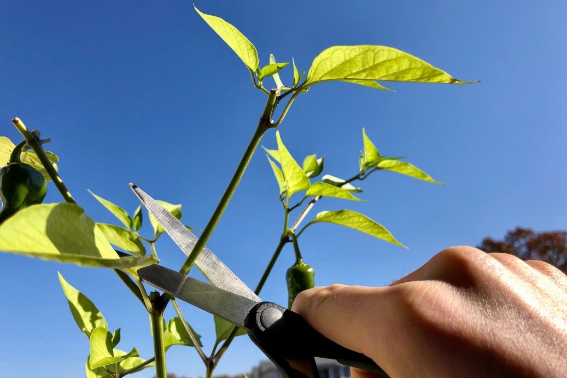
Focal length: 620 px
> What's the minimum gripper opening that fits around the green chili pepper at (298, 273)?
1.8cm.
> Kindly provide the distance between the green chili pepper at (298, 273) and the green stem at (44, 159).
17.5cm.
